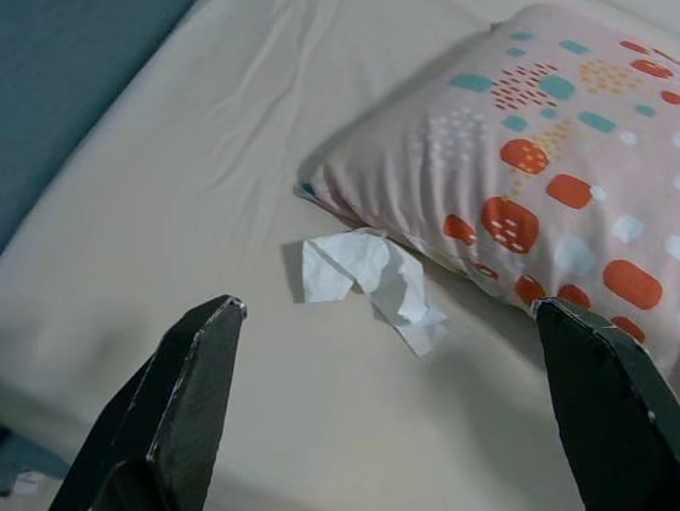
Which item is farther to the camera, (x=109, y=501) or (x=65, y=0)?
(x=65, y=0)

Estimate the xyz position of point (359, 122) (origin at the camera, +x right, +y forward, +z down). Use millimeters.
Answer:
(21, 539, -143)

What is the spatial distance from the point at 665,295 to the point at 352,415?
0.232 m

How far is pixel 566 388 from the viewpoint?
0.093 meters

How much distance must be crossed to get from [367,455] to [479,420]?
0.092 meters

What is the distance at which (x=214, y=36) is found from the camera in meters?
0.572

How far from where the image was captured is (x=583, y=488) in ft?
0.274

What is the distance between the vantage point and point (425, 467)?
0.361 m

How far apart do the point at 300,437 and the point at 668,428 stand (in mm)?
321

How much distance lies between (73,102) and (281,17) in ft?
0.951

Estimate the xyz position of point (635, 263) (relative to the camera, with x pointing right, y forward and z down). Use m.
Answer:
(0.200, 0.330, 0.005)

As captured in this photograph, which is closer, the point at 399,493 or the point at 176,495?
the point at 176,495

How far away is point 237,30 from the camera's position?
1.929 ft

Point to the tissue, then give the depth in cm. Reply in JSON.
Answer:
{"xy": [372, 276], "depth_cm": 41.6}

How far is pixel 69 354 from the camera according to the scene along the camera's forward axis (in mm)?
369

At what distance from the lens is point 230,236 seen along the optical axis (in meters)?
0.438

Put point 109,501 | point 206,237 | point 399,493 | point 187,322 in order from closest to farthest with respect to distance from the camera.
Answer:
1. point 109,501
2. point 187,322
3. point 399,493
4. point 206,237

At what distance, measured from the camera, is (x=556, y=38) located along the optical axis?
1.560 ft
